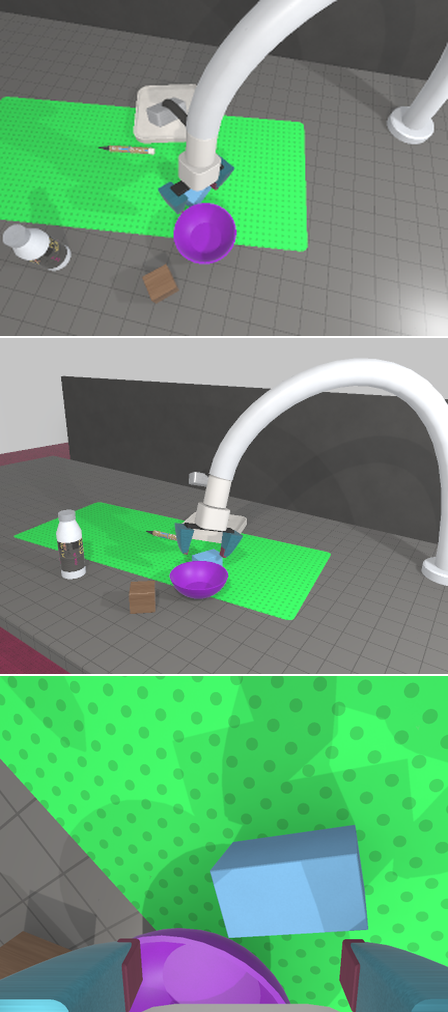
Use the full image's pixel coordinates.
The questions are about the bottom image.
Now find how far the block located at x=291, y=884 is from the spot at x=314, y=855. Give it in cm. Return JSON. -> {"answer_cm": 1.3}
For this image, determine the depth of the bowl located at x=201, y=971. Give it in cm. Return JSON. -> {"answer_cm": 20.0}
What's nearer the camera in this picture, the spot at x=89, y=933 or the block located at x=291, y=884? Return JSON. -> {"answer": "block located at x=291, y=884"}
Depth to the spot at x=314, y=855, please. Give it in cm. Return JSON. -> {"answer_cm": 13.1}
